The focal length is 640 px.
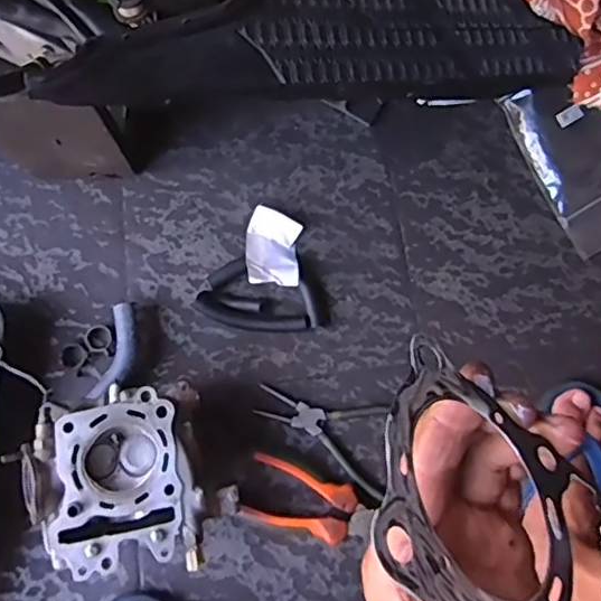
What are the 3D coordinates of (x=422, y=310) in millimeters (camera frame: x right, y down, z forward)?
(130, 5, 677)

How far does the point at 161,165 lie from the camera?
69.5 cm

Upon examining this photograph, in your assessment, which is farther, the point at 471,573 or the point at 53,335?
the point at 53,335

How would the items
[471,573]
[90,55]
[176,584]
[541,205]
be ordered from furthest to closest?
[541,205] > [176,584] > [90,55] > [471,573]

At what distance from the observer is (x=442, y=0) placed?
0.398 metres

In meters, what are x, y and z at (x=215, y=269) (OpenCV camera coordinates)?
(-0.089, -0.038, 0.678)

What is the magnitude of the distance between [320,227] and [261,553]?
0.322 meters

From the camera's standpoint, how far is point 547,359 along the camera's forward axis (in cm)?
67.1

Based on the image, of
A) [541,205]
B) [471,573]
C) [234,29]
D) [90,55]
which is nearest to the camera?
[471,573]

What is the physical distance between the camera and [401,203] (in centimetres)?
69.5

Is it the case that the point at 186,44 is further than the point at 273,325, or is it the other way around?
the point at 273,325

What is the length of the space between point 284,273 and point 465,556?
406mm

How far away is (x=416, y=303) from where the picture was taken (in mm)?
678

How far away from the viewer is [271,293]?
0.672 meters

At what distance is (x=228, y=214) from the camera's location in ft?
2.258

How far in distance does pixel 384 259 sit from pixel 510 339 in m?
0.155

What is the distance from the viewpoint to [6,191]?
0.683m

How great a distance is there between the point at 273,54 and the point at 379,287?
1.193 ft

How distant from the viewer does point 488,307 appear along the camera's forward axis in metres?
0.678

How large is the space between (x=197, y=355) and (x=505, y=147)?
0.411 meters

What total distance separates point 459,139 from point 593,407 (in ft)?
1.031

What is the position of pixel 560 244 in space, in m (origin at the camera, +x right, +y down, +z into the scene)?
(0.286, -0.066, 0.690)

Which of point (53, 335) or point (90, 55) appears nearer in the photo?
point (90, 55)
